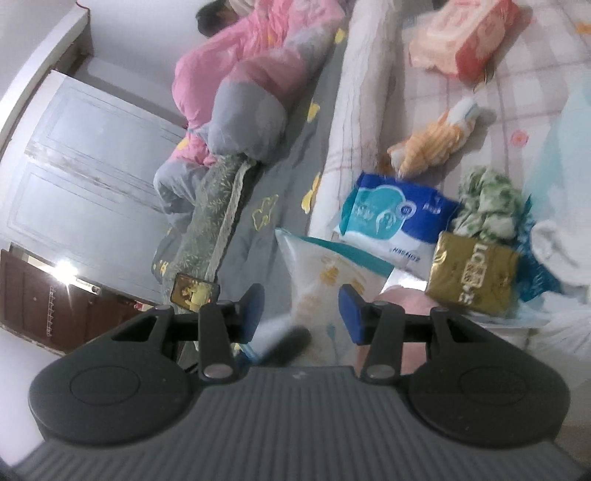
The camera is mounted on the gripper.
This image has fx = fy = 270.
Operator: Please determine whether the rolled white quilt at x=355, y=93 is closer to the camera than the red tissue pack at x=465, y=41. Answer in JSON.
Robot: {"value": false}
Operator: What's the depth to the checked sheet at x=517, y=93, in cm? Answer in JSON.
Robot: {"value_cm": 22.9}
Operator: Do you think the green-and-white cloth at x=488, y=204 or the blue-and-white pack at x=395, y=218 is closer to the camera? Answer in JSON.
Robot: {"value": "green-and-white cloth"}
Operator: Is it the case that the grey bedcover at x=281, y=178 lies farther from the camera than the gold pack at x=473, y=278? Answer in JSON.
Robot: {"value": true}
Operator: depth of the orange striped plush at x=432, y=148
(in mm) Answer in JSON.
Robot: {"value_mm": 281}
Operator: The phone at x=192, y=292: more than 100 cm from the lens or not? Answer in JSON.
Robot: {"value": false}
